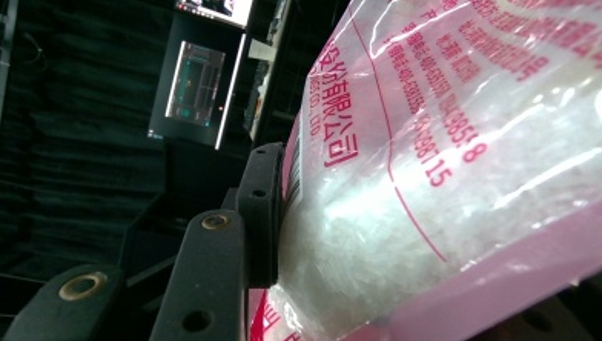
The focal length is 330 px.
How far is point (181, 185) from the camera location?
165.7 cm

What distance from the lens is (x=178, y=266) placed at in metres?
0.062

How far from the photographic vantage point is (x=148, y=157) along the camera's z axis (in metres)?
1.837

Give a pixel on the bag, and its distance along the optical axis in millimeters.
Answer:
(453, 178), 68 millimeters

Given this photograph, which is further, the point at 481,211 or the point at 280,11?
the point at 280,11

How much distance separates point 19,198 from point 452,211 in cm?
234.0

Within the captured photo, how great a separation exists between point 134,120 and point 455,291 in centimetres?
199.3

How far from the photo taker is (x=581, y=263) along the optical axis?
0.056 metres

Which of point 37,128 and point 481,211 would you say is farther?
point 37,128

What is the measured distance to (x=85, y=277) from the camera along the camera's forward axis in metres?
0.061

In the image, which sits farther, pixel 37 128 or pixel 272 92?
pixel 37 128

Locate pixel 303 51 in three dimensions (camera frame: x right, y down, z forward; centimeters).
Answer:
(1.1, -57.9, 161.8)

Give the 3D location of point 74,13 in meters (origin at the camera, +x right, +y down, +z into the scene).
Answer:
(-1.151, -0.800, 1.675)

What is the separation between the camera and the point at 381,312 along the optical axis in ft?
0.235

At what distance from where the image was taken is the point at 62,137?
1771 mm

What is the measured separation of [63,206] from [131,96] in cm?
72.9

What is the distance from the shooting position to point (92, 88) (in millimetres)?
1747

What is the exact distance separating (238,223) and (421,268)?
0.040 m
